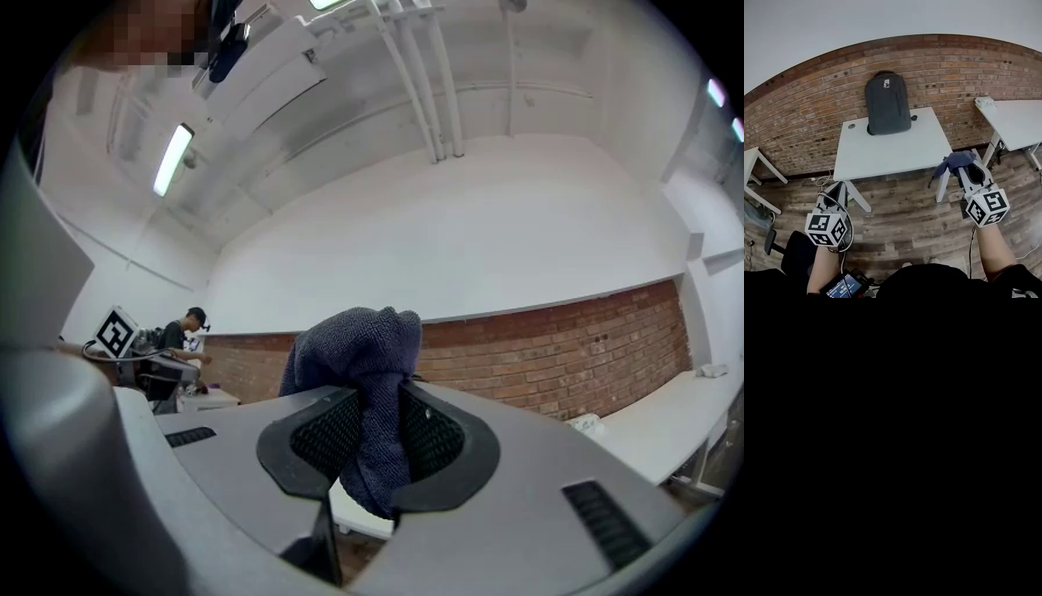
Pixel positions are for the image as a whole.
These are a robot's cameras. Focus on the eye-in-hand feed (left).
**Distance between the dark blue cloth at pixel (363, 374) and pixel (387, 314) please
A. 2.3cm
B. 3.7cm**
B. 3.7cm

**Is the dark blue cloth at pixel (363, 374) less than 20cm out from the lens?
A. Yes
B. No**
A. Yes

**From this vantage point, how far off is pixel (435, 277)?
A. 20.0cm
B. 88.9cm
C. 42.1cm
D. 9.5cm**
B. 88.9cm

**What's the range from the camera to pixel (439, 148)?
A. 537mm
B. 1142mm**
B. 1142mm

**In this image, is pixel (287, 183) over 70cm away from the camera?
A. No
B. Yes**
B. Yes

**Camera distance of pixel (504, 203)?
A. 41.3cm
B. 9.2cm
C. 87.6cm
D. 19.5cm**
C. 87.6cm

